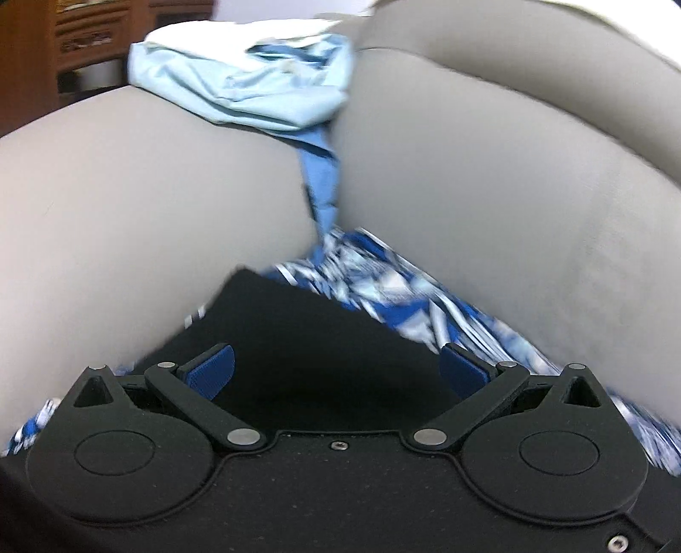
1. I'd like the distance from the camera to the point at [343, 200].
13.6 in
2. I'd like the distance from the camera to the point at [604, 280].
8.3 in
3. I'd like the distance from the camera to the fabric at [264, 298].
9.8 in
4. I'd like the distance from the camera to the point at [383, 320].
11.2 in
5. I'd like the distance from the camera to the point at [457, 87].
10.6 in
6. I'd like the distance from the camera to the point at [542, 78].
8.7 in
